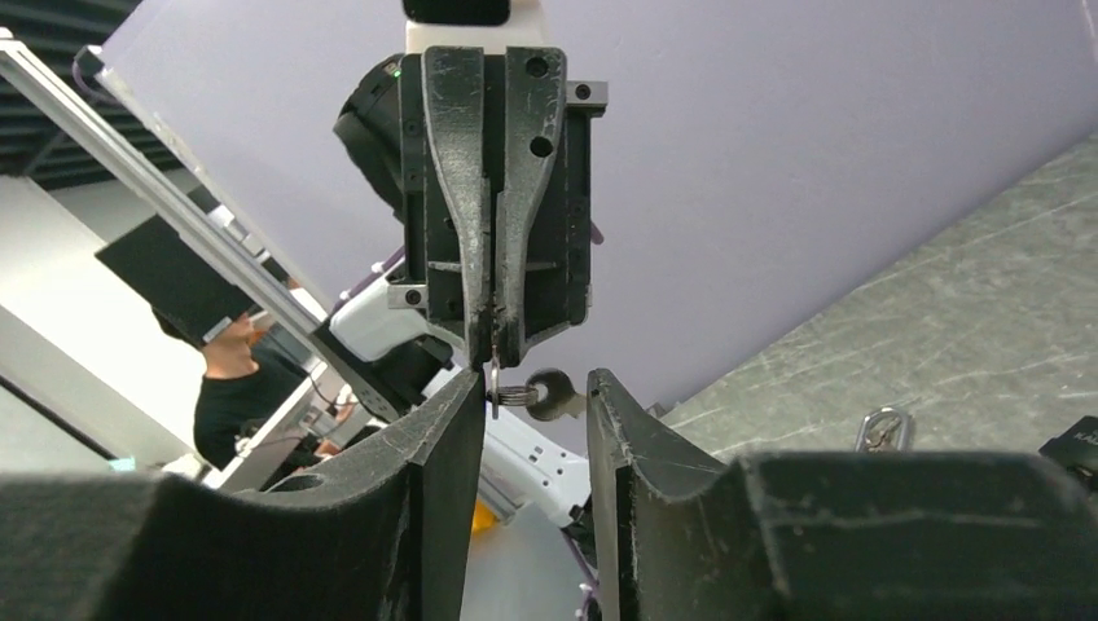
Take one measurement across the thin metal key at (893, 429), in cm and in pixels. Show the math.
Real size ≈ 5.6 cm
Endpoints: (859, 429), (913, 429)
Apparent size = 913 - 859 = 54 px
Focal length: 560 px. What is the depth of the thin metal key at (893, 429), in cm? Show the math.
Depth = focal length × real size / apparent size = 560 × 5.6 / 54 = 58.1 cm
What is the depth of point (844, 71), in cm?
69.6
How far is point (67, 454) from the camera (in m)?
2.755
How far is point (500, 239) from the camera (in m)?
0.164
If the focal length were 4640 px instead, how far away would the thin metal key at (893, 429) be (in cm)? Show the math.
Depth = focal length × real size / apparent size = 4640 × 5.6 / 54 = 481.2 cm
